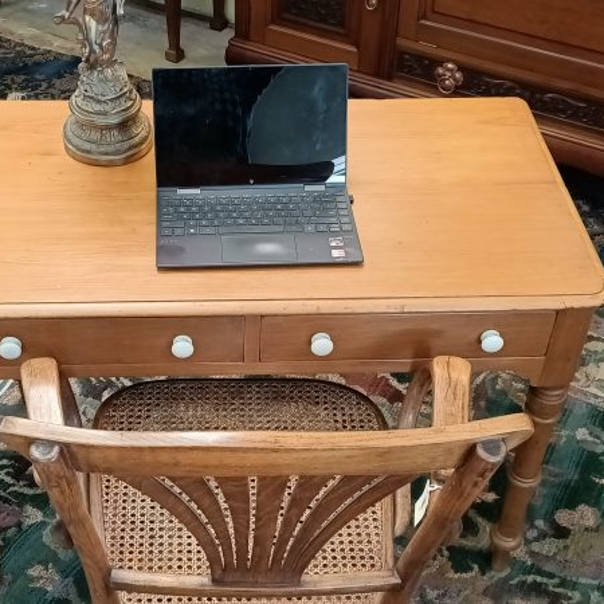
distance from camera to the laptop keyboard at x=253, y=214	218.8 cm
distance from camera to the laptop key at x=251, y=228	216.8 cm
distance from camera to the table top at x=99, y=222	220.0 cm
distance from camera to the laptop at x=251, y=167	221.7 cm
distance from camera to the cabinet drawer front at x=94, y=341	211.2 cm
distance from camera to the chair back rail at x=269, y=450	168.3 cm
